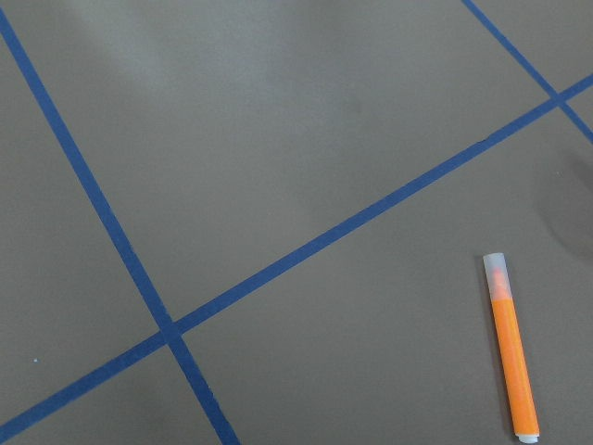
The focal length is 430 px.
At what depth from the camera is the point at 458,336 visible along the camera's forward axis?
0.322 m

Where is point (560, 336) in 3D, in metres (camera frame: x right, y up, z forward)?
(0.204, -0.087, 0.332)

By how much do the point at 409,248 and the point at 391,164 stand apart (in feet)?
0.244

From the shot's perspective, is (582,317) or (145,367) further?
(582,317)

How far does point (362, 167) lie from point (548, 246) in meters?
0.167

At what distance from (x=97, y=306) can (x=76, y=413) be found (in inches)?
2.70

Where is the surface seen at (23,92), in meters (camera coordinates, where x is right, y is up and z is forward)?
(-0.220, 0.106, 0.345)

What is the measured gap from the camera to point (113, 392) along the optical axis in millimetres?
283

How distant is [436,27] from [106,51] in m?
0.307

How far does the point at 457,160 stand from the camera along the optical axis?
37.2 centimetres

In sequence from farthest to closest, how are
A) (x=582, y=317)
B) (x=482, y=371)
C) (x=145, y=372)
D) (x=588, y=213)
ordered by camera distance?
1. (x=588, y=213)
2. (x=582, y=317)
3. (x=482, y=371)
4. (x=145, y=372)

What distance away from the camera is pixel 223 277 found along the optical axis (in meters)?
0.316

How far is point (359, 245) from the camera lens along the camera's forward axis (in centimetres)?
33.7

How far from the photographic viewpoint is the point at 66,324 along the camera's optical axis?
29.3 centimetres

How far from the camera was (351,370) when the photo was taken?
0.305 meters

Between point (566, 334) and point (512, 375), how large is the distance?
2.46 inches

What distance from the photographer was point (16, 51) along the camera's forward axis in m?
0.356

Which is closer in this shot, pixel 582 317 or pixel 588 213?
pixel 582 317

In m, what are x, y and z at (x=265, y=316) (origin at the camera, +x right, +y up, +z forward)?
(-0.022, -0.067, 0.311)

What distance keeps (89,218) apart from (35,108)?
10.6 centimetres

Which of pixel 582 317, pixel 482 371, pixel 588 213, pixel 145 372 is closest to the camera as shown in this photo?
pixel 145 372

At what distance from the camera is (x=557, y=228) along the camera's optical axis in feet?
1.189
